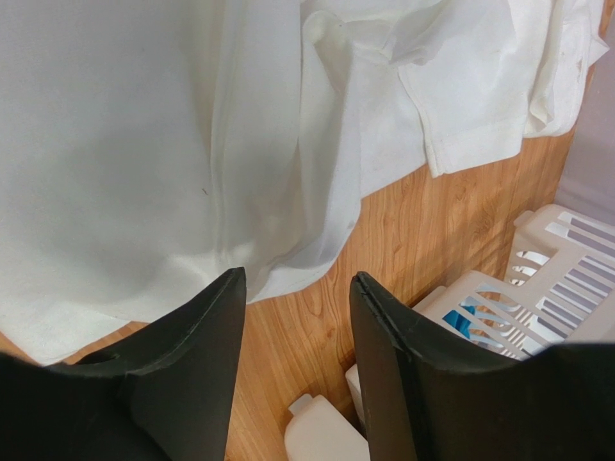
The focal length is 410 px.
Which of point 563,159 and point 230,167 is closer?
point 230,167

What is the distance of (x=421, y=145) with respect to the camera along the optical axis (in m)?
0.25

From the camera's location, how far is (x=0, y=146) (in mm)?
130

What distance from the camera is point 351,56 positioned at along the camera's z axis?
5.59 inches

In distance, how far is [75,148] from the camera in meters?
0.14

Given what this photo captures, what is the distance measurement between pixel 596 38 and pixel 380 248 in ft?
0.78

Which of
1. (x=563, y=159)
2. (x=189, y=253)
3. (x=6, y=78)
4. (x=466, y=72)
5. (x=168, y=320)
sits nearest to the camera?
(x=168, y=320)

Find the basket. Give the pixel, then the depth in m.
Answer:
(567, 279), 0.362 m

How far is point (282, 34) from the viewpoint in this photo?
13.1 centimetres

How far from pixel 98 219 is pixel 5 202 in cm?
2.9

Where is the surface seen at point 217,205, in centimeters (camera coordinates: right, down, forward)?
(-3.3, -0.9, 15.3)

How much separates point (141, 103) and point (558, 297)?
0.34m

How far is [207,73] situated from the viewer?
0.14 metres

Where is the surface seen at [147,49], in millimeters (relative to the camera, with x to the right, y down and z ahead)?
(-51, -58, 130)

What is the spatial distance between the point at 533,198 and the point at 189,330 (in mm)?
455

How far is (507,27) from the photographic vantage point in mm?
246

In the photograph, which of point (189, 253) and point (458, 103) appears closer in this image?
point (189, 253)

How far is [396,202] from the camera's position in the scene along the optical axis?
294mm
